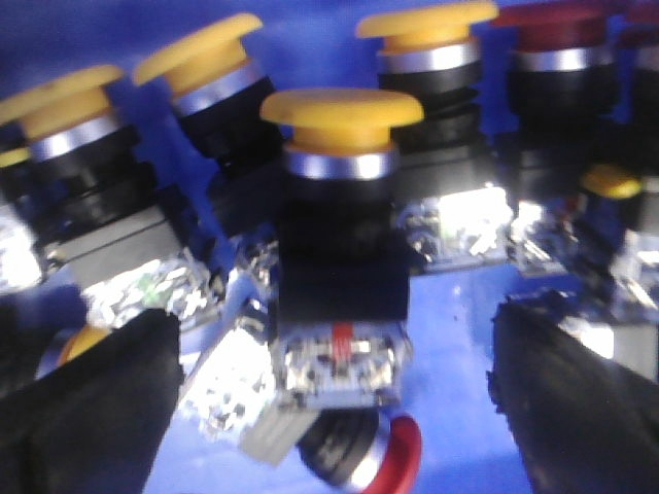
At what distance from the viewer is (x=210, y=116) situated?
0.447ft

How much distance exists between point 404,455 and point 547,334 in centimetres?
9.7

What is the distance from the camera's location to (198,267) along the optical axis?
0.480 feet

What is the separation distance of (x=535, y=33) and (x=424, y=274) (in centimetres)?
7.4

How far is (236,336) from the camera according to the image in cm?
16.2

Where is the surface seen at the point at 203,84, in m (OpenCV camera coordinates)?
(-0.033, -0.037, 0.133)

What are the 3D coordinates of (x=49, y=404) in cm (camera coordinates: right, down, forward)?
(-3.8, 2.5, 6.9)

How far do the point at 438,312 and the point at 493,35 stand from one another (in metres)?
0.10

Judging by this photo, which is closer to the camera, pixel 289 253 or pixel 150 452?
pixel 150 452

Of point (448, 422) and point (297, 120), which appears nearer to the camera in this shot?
point (297, 120)

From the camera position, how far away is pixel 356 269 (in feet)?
0.40

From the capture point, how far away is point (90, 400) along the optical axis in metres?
0.07

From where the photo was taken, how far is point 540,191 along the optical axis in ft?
0.48

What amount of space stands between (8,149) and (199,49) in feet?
0.20

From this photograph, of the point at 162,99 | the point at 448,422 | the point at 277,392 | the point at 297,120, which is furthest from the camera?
the point at 448,422

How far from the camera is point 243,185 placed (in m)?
0.14

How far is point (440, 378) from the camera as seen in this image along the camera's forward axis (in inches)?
7.55

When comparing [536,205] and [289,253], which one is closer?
[289,253]

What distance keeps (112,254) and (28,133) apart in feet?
0.13

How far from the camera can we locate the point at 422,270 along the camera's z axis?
0.497 feet

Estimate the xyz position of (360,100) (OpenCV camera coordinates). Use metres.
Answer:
(0.007, -0.027, 0.110)

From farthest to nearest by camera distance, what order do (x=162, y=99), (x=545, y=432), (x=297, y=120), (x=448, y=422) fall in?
(x=448, y=422)
(x=162, y=99)
(x=297, y=120)
(x=545, y=432)

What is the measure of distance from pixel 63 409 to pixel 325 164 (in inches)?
2.76
